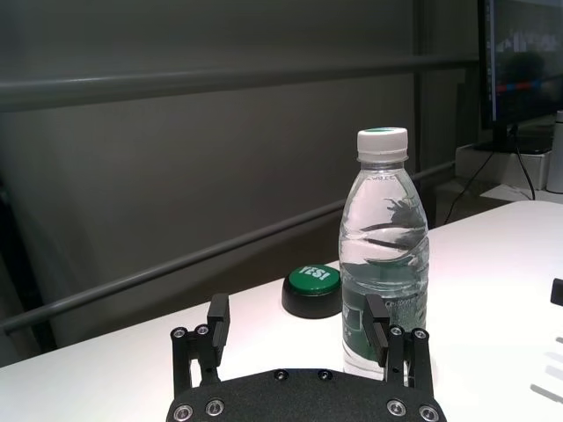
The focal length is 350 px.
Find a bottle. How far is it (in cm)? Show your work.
Pixel: (383, 226)
Opposite edges: (339, 252), (427, 252)
Apparent size = 427 - 339 = 88 px
Real size ≈ 6.0 cm
Distance = focal length * real size / apparent size = 350 * 6.0 / 88 = 23.9 cm
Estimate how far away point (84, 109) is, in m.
0.718
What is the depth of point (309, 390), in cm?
10.0
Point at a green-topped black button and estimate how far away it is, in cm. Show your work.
Pixel: (311, 294)
Opposite edges: (311, 265), (311, 317)
Apparent size = 317 - 265 = 52 px
Real size ≈ 6.6 cm
Distance = focal length * real size / apparent size = 350 * 6.6 / 52 = 44.4 cm
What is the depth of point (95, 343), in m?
0.410
